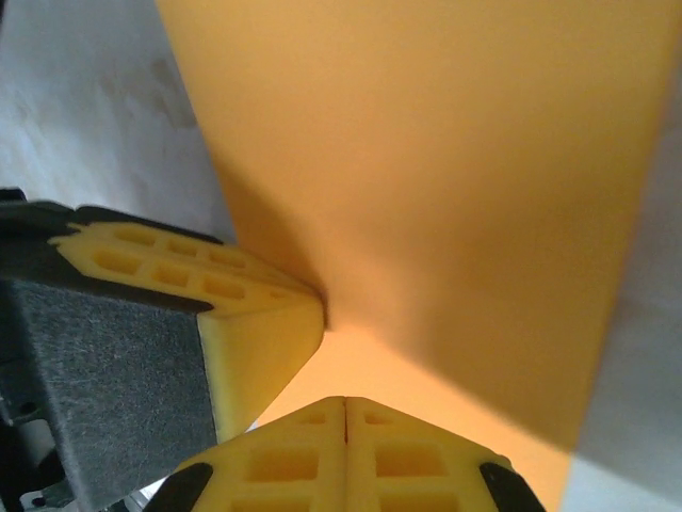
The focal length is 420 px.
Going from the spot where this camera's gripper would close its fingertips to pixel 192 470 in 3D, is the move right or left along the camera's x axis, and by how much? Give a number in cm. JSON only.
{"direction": "left", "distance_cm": 2.3}

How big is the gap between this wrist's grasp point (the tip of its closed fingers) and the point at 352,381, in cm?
2.8

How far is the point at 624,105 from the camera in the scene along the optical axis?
0.062 metres

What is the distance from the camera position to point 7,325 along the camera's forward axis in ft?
0.253

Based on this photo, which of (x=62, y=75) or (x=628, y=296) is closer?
(x=628, y=296)

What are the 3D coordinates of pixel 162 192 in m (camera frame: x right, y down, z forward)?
(-0.065, -0.025, 0.151)

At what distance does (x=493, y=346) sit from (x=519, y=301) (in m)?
0.012

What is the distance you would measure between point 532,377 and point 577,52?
2.37 inches

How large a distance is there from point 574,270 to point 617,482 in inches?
1.77

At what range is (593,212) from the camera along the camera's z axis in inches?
2.74

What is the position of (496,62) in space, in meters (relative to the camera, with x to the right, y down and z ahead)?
(0.027, -0.034, 0.071)

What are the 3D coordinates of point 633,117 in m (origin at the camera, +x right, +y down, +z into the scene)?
(0.044, -0.021, 0.062)

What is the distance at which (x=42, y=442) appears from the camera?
9.8cm

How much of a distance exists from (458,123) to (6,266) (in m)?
0.089

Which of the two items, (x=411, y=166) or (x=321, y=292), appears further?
(x=321, y=292)

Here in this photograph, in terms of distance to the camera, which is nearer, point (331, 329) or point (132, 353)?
point (132, 353)

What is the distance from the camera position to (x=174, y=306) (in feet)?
0.272

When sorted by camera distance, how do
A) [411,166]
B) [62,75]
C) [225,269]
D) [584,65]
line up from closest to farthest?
[584,65] < [411,166] < [225,269] < [62,75]

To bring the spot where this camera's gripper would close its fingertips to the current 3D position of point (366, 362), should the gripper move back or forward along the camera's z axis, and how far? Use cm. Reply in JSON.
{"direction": "forward", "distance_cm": 2.1}

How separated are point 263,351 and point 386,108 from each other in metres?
0.060

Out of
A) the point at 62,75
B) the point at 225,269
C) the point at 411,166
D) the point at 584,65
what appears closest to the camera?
the point at 584,65

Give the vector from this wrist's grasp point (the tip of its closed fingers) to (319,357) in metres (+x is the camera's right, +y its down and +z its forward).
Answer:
(-0.007, -0.006, 0.033)

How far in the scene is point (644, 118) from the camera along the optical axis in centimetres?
6.2

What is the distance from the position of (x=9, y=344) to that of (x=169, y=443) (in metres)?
0.037

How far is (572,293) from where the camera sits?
0.249 feet

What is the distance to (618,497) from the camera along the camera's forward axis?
8.3 centimetres

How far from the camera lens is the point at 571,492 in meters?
0.089
